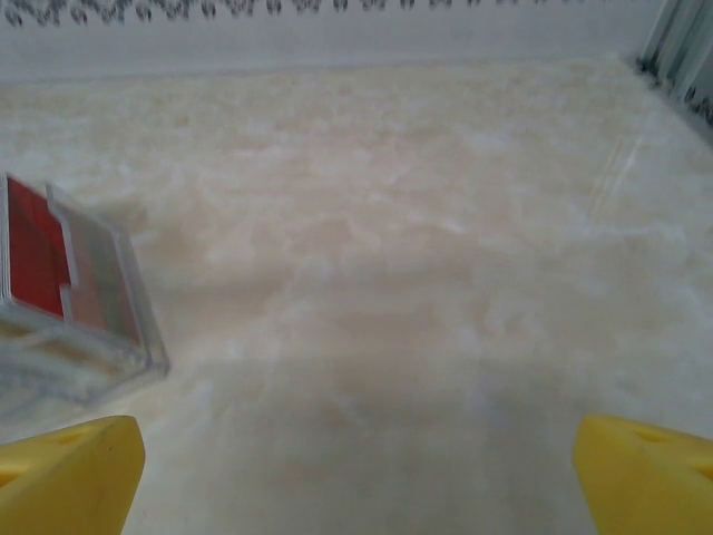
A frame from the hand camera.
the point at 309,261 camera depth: 23.3 centimeters.
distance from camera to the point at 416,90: 35.9 centimeters.
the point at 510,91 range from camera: 35.3 centimeters.
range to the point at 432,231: 24.5 centimeters.
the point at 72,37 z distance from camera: 40.7 centimeters.
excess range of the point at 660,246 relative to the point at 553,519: 8.3 centimeters.
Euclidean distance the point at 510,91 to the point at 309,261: 23.8 centimeters.
